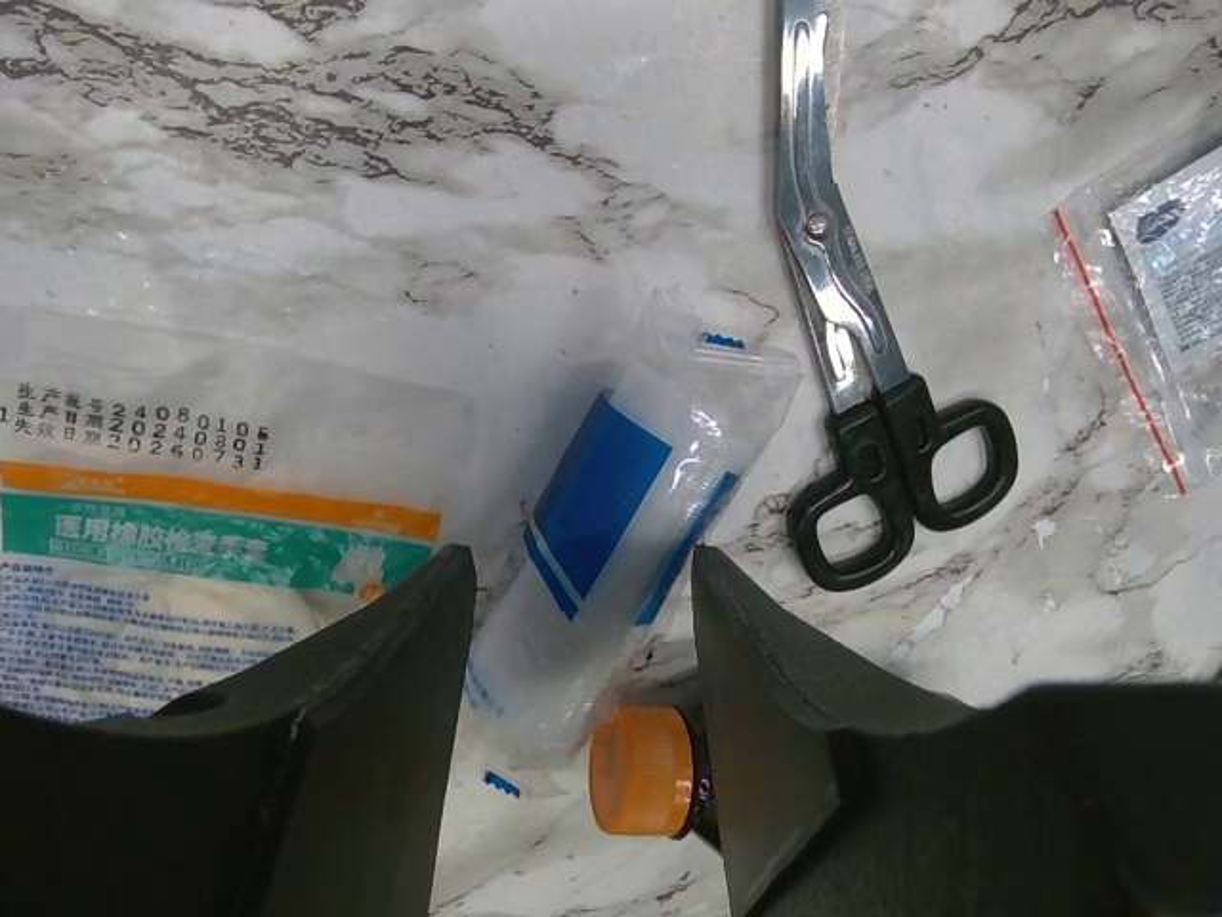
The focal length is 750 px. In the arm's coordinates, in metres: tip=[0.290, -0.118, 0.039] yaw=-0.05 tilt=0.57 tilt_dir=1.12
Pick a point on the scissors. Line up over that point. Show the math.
Scissors: pixel (888, 430)
Where the gripper would land: (583, 562)
Offset right in the image ≈ 0.079 m
Offset up in the image ≈ 0.015 m
Image right, in the arm's axes = (cos(yaw), sin(yaw)) = (cos(-0.05), sin(-0.05)) = (0.999, -0.050)
Image up, in the arm's axes = (-sin(yaw), cos(yaw)) = (0.050, 0.999)
Move = offset right * image right + offset up * image up = 0.079 * (0.999, -0.050) + 0.015 * (0.050, 0.999) = (0.080, 0.011) m
New position = tip + move = (0.290, -0.118) + (0.080, 0.011) = (0.370, -0.107) m
Distance to move = sqrt(0.080^2 + 0.011^2) = 0.081 m
Lined up to begin with (within 0.02 m)? 0.081 >= 0.02, so no
